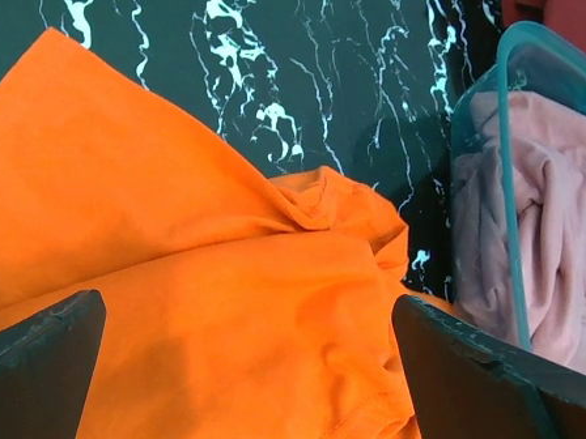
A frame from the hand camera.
(1) Work out how far the point at (351, 131) is from the camera's viewpoint. I need it in meters. Digits only.
Solution: 0.388
(2) Work out how far the translucent blue-grey plastic tub at (501, 188) is from the camera's viewpoint. I need it in meters. Digits only.
Solution: 0.350
(3) Work out how far the point at (343, 7) is from the camera's viewpoint. I need it in meters. Digits only.
Solution: 0.432
(4) Work out how far the point at (489, 156) is from the camera's viewpoint. I need it in meters. Digits only.
Solution: 0.363
(5) Work out how far the point at (62, 225) is from the camera's viewpoint. I need it in meters. Digits only.
Solution: 0.241
(6) Work out how far the point at (250, 295) is from the camera's viewpoint. I need it in meters. Digits only.
Solution: 0.264
(7) Who's farther from the camera here, the point at (381, 435) or the point at (451, 318)?
Solution: point at (381, 435)
(8) Please give distance of the translucent blue-grey plastic tub at (501, 188) from the point at (250, 295). I need it in meters. Digits only.
Solution: 0.192
